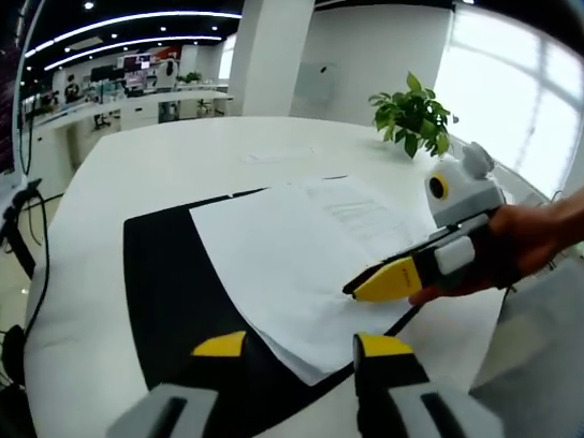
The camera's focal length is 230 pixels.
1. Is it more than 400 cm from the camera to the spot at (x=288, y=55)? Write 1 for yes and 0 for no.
0
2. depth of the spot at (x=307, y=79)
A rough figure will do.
311 cm
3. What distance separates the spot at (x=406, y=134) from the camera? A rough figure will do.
79 cm
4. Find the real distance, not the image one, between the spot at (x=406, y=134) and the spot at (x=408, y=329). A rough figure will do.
81 cm
